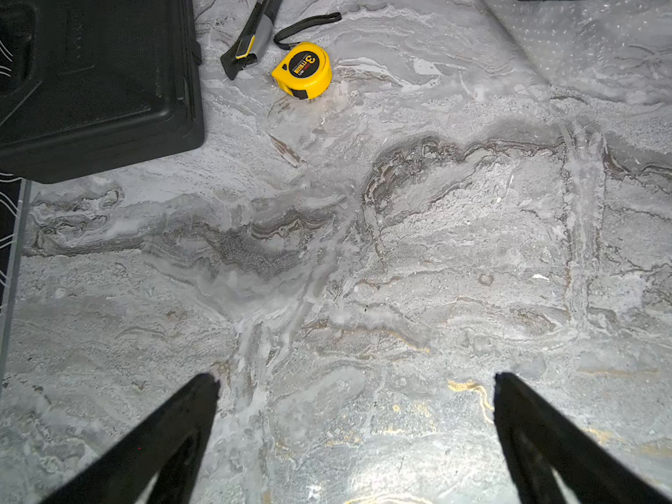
Input: Shifting the gripper to the camera's left: is that moving closer to the yellow tape measure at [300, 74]?
A) no
B) yes
Output: B
Input: If the image were flipped top to bottom before planning, on which side, right or left, would the black case at [97, 107] appear?
A) left
B) right
Output: A
